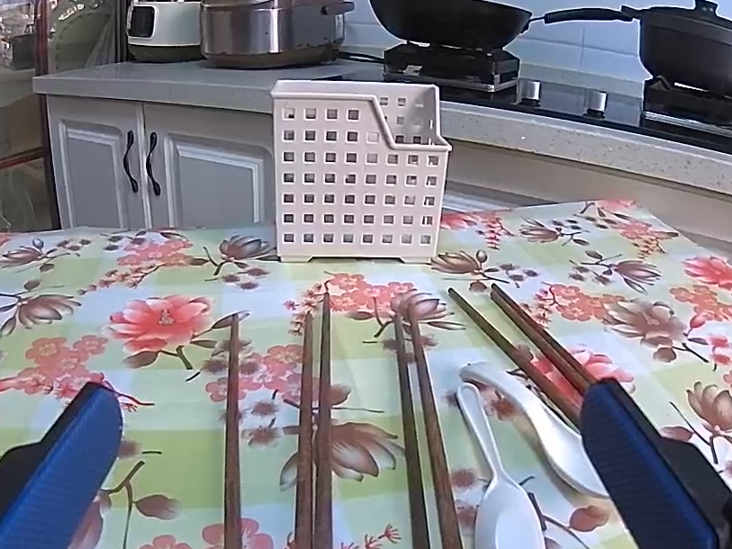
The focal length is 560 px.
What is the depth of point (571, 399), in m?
0.312
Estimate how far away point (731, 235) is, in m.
0.594
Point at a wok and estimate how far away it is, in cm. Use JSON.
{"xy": [449, 18], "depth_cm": 86.3}
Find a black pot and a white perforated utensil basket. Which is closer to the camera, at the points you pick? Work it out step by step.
Black pot: at (701, 54), depth ≈ 70.3 cm
White perforated utensil basket: at (359, 184), depth ≈ 45.4 cm
Comparison: 45.4 < 70.3
Answer: white perforated utensil basket
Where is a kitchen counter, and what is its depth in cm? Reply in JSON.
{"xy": [625, 144], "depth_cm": 61.5}
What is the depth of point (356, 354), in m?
0.356
